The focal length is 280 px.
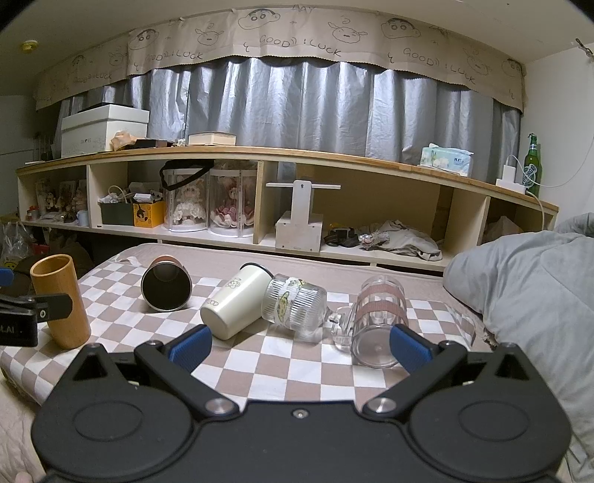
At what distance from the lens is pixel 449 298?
68.4 centimetres

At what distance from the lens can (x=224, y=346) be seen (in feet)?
1.161

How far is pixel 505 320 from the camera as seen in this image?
17.61 inches

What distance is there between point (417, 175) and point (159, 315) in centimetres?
72.3

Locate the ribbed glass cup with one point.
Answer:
(293,305)

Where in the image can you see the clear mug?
(379, 320)

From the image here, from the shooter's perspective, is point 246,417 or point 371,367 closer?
point 246,417

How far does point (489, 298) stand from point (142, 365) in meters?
0.691

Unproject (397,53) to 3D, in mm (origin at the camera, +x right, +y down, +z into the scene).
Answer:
(373, -806, 828)

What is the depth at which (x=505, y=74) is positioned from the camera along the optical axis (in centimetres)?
77.1

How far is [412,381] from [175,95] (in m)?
1.341

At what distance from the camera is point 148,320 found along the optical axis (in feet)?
1.246

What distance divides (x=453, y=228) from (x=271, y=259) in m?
0.693

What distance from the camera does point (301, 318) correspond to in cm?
37.4

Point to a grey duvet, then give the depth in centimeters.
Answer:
(531, 297), 41.0 centimeters

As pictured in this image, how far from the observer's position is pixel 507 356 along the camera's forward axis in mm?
69

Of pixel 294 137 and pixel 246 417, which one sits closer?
pixel 246 417

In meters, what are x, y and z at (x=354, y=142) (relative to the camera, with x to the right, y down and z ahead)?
(0.199, -0.444, 0.993)

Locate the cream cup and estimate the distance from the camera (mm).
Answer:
(238,305), 364 mm

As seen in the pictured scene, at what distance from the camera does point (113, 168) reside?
0.927 meters

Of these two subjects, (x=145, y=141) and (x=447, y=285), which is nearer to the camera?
(x=447, y=285)
